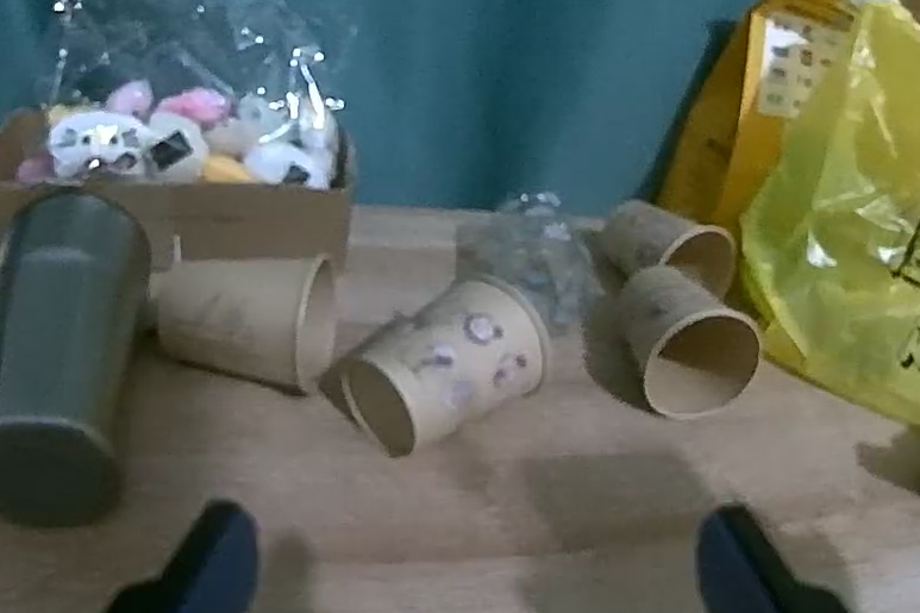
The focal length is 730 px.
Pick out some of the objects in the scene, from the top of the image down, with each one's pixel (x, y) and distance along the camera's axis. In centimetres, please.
plush toy: [135, 98]; 40.7 cm
plush toy: [207, 107]; 43.5 cm
plush toy: [252, 118]; 46.2 cm
plush toy: [80, 144]; 37.5 cm
plush toy: [177, 149]; 41.0 cm
plush toy: [279, 161]; 45.8 cm
brown paper cup: [637, 236]; 52.3 cm
brown paper cup: [274, 321]; 34.3 cm
brown paper cup: [481, 345]; 34.6 cm
brown paper cup: [693, 354]; 44.5 cm

